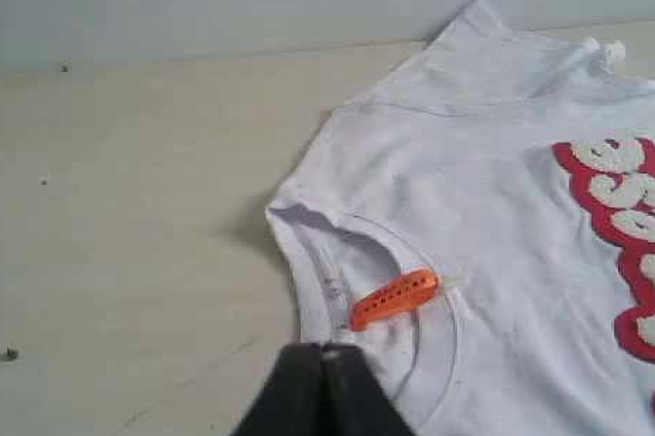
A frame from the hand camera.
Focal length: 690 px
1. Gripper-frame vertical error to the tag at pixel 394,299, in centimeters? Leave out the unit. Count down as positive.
9.7
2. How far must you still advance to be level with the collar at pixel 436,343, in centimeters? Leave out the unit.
20.2
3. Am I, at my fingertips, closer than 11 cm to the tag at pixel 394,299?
no
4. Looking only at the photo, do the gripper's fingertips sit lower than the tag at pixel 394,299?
yes
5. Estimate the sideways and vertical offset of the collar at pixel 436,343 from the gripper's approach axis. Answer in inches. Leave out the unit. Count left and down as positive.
[-2.3, 4.4]
